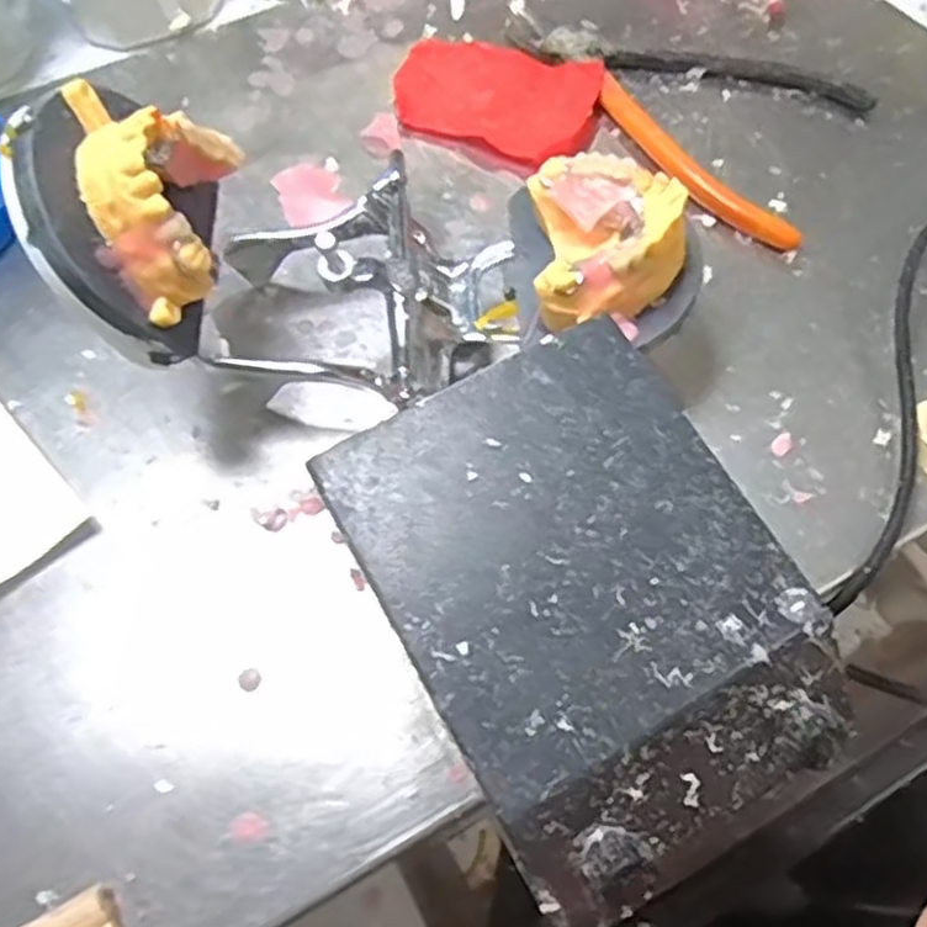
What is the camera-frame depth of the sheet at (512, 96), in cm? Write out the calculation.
Opposite edges: (392, 84), (595, 120)
Real size across the view ~ 8.3 cm
Apparent size = sqrt((595 - 392)**2 + (120 - 84)**2) = 206 px
Focal length ~ 890 px
Distance = focal length * real size / apparent size = 890 * 8.3 / 206 = 35.9 cm
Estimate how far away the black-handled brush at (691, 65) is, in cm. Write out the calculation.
Opposite edges: (511, 34), (876, 99)
Real size across the view ~ 15.5 cm
Apparent size = sqrt((876 - 511)**2 + (99 - 34)**2) = 371 px
Distance = focal length * real size / apparent size = 890 * 15.5 / 371 = 37.2 cm
